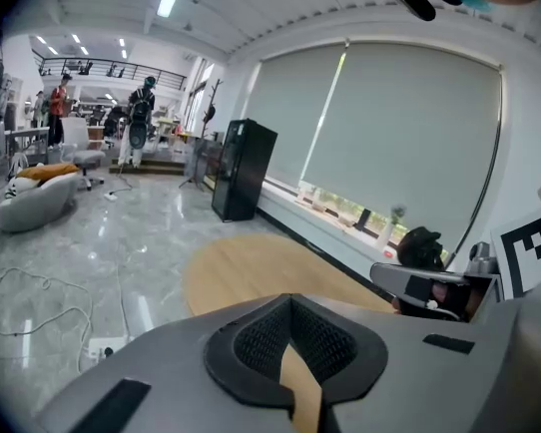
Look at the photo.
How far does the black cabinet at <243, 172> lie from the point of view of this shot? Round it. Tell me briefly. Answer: Roughly 5ft.
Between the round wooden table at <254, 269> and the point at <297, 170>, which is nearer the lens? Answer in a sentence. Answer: I'd say the round wooden table at <254, 269>.
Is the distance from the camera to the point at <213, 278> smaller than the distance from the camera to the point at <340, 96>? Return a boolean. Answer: true
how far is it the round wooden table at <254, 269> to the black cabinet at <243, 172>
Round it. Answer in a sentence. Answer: They're about 4ft apart.
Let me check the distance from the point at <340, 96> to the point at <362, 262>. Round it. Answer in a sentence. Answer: It's about 6ft.
